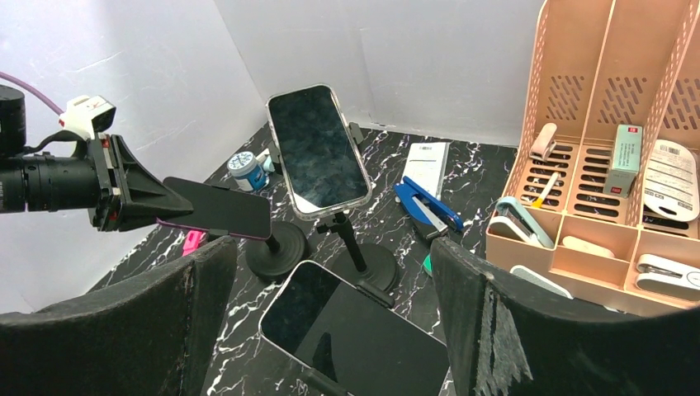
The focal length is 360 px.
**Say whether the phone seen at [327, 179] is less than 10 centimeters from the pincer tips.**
No

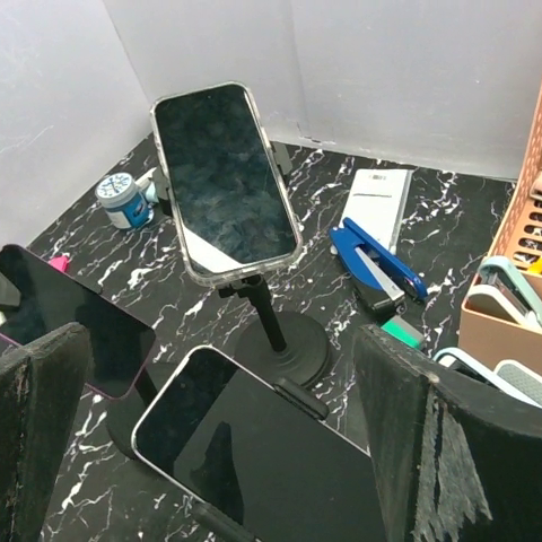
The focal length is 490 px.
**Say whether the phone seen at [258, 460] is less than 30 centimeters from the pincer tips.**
Yes

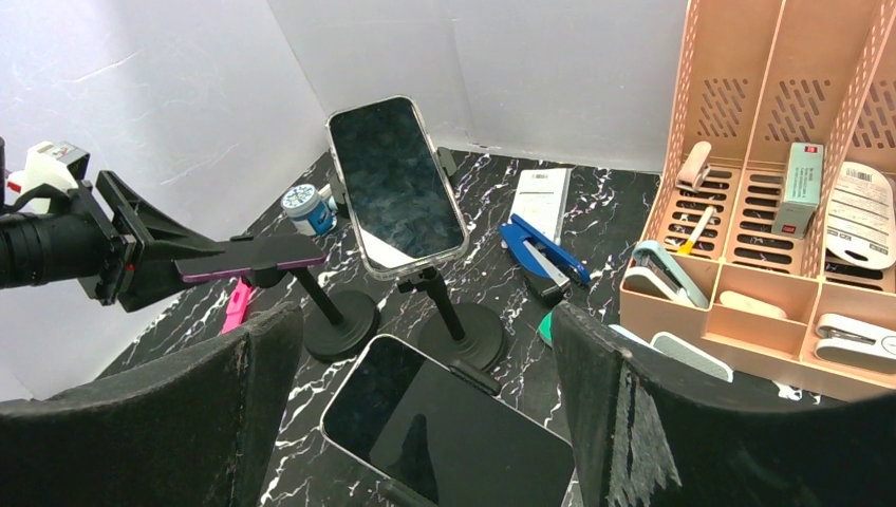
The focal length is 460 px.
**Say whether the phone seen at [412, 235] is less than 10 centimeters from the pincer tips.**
No

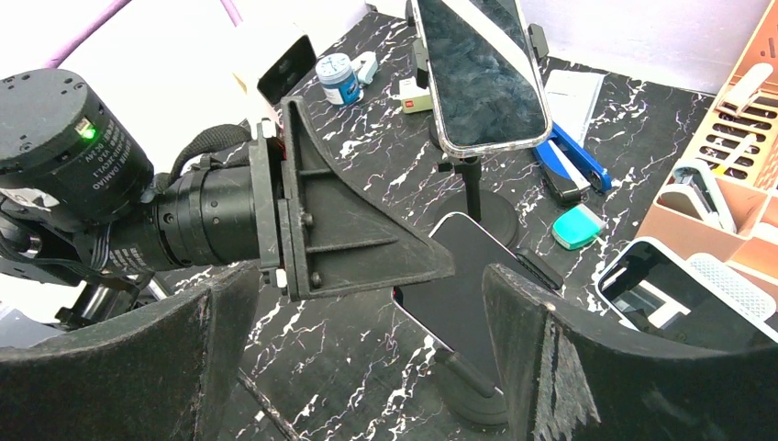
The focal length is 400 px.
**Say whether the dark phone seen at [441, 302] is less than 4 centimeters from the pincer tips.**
No

